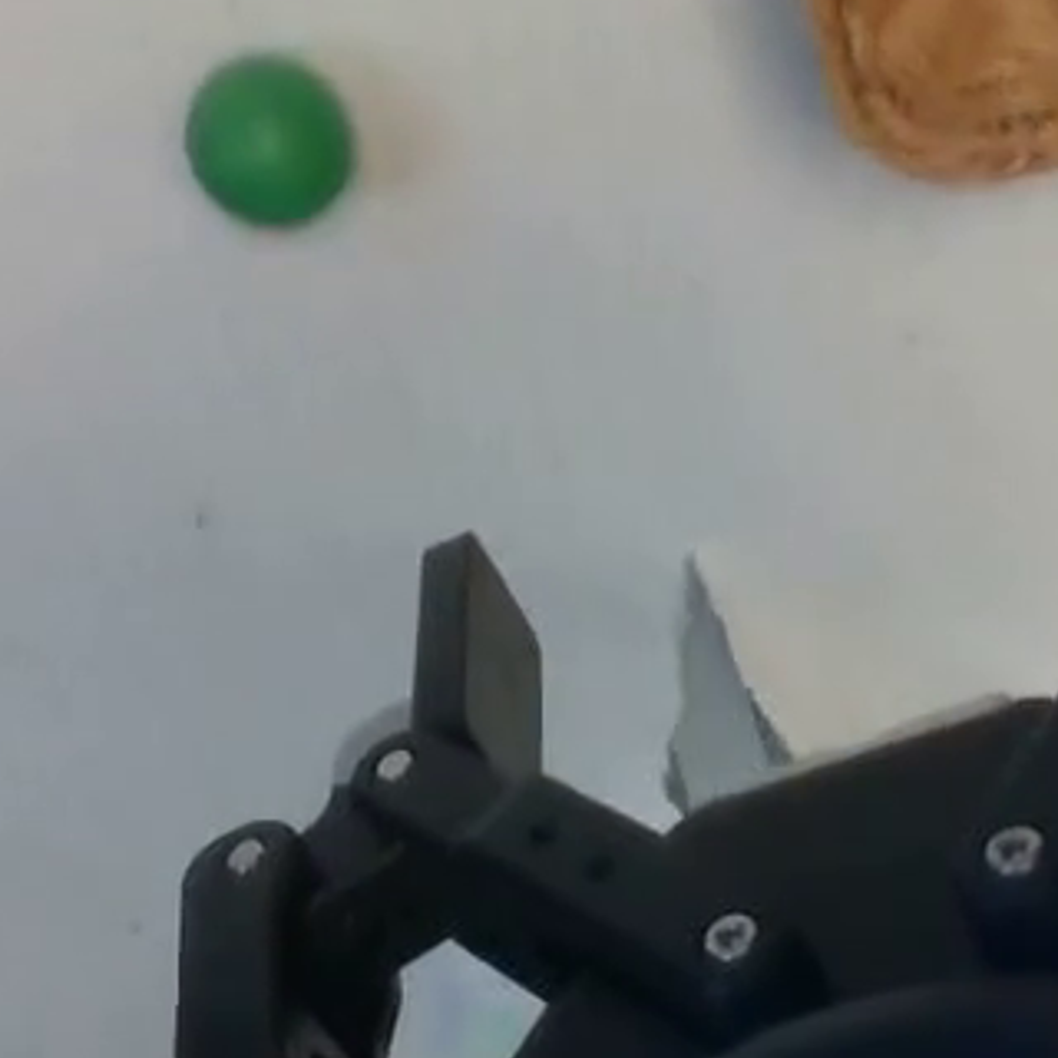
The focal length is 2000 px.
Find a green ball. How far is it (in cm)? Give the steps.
Location: (269, 140)
Opposite edges: (211, 198), (326, 83)
Span in pixels = sqrt((326 - 211)**2 + (198 - 83)**2) = 163 px
Physical span ~ 4.2 cm
Distance = focal length * physical span / span in pixels = 2000 * 4.2 / 163 = 51.5 cm
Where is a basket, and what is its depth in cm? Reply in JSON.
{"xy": [1006, 34], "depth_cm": 48.8}
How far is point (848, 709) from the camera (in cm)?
67.0
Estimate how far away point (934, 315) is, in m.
0.576
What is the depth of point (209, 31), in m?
0.531
